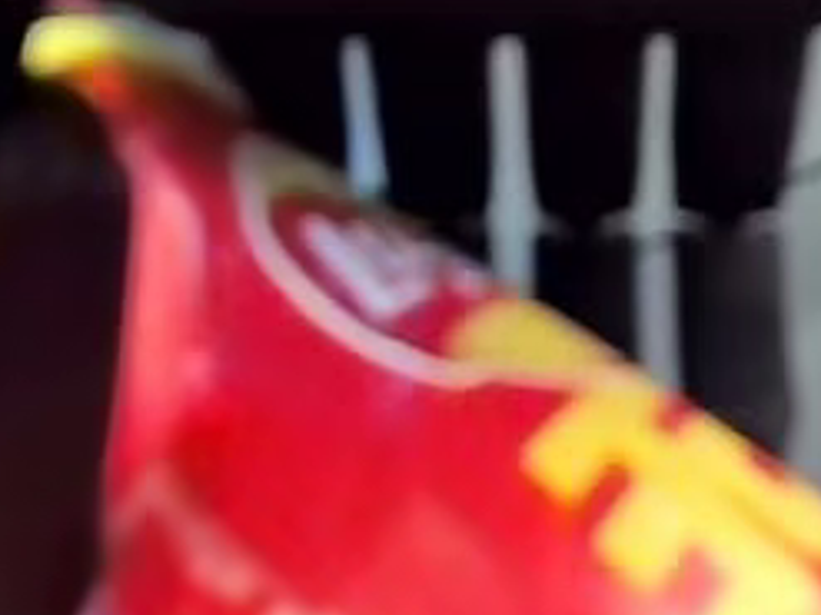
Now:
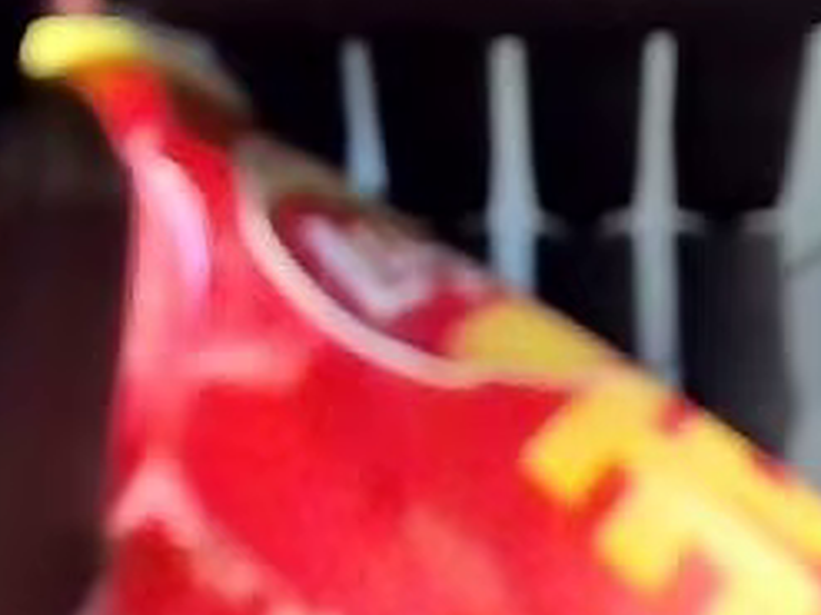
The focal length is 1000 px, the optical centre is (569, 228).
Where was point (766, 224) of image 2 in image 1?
on the gripper
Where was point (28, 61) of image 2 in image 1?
on the gripper
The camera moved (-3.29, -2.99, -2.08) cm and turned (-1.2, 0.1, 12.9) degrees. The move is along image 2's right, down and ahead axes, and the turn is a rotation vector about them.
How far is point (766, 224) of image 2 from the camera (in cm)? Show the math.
Same point in image 1: it moves with the camera, so can't triangulate
Depth by eye ≈ 11.0 cm
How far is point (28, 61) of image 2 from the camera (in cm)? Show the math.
Same point in image 1: it moves with the camera, so can't triangulate
Depth by eye ≈ 6.1 cm
